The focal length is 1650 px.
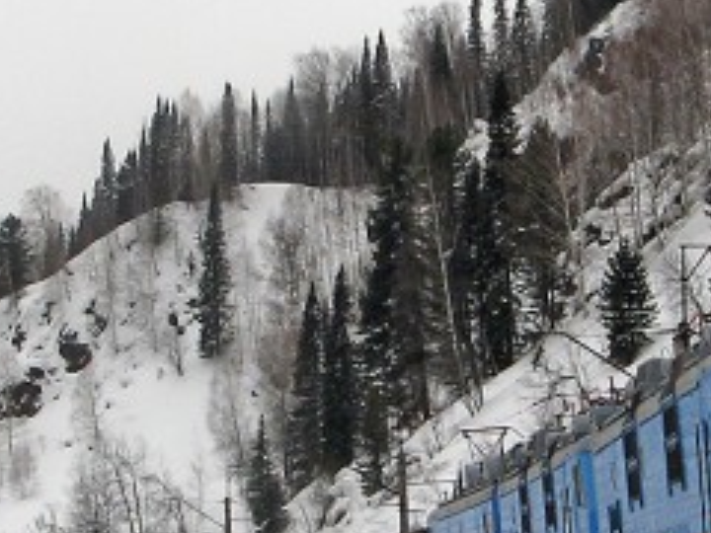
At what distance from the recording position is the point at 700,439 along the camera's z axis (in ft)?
51.7

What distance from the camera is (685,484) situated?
1644 cm

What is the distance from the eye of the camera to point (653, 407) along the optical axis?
17.7 metres

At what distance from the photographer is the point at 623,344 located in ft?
232

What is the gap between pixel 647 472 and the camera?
1815 cm
